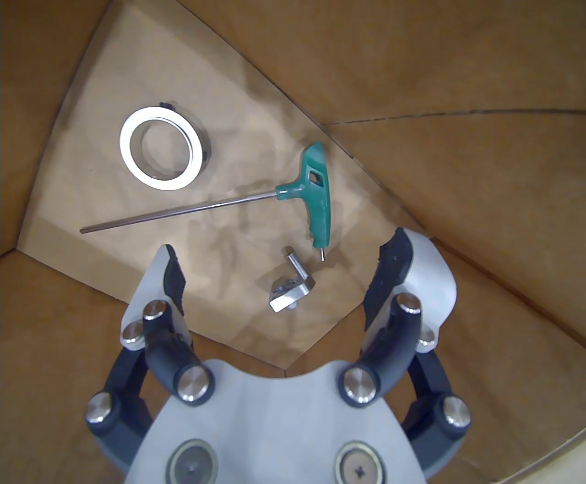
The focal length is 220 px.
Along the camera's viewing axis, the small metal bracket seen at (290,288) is 18 centimetres out.
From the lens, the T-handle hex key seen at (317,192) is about 15 centimetres away.
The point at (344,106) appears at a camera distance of 10 centimetres.
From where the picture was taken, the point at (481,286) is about 15 centimetres away.
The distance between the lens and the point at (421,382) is 7 centimetres.
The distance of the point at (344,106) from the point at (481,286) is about 16 centimetres.
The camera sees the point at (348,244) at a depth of 19 centimetres.
